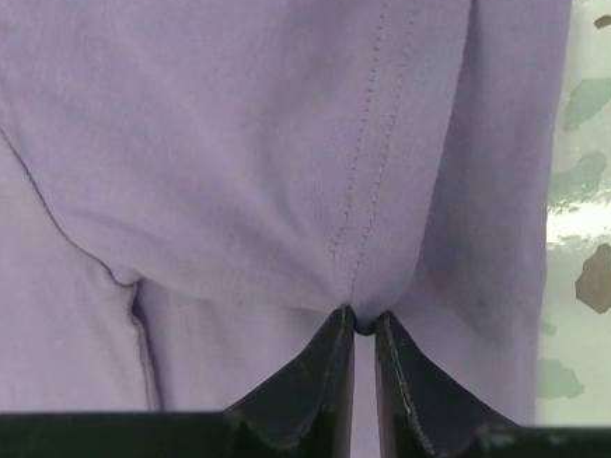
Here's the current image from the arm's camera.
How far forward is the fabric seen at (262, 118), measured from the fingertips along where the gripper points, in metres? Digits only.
0.037
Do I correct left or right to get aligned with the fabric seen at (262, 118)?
left
